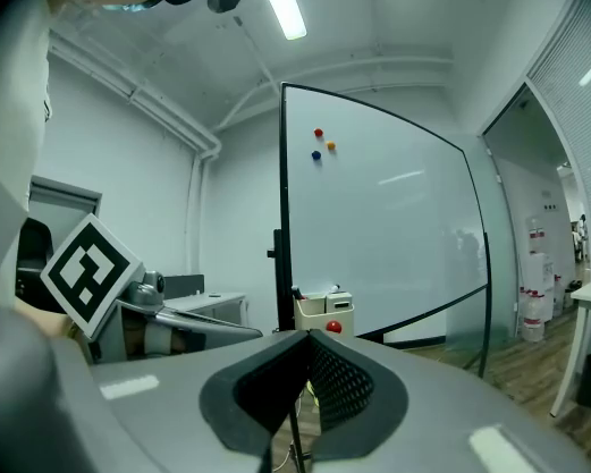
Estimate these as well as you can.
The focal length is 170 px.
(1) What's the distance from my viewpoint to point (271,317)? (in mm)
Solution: Point (271,317) sits about 1974 mm away.
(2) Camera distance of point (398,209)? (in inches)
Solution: About 21.2 in from the camera.
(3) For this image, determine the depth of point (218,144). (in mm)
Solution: It's about 2226 mm away.
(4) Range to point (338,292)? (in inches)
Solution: It's about 16.6 in away.
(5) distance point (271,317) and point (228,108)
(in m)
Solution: Looks like 2.980 m.
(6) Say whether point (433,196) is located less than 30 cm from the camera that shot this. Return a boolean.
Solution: false
